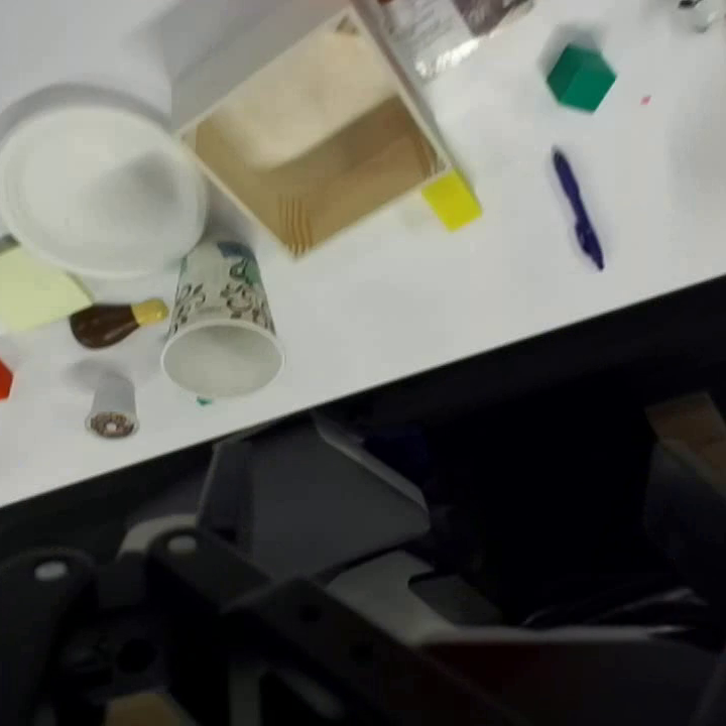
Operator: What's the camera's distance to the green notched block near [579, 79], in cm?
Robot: Approx. 48.1 centimeters
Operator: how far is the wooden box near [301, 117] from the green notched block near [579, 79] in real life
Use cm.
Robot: Approx. 18.4 centimeters
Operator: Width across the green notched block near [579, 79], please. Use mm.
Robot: Approx. 39 millimeters
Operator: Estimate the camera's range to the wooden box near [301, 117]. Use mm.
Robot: Approx. 511 millimeters
